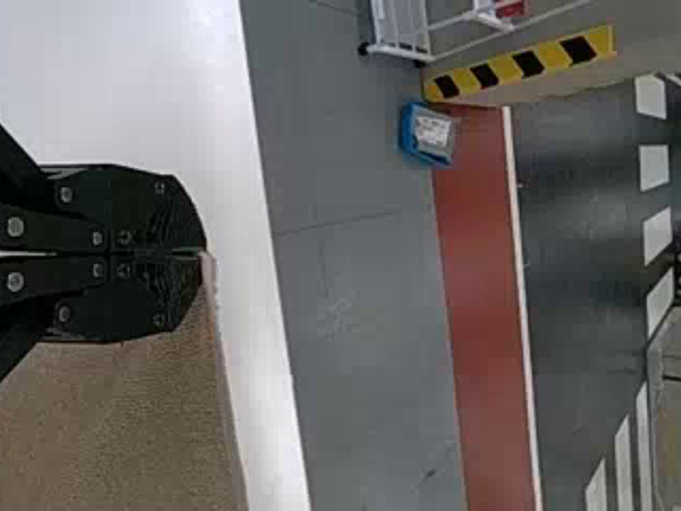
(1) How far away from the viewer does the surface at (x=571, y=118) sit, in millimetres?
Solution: about 3651mm
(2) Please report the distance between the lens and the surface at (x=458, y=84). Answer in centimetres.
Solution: about 202.0cm
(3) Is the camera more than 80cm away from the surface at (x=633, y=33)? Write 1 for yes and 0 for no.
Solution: 1
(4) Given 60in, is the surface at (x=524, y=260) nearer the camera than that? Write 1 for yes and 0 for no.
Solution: 0
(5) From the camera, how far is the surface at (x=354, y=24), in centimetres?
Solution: about 179.8cm
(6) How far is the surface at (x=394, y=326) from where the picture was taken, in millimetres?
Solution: about 1961mm
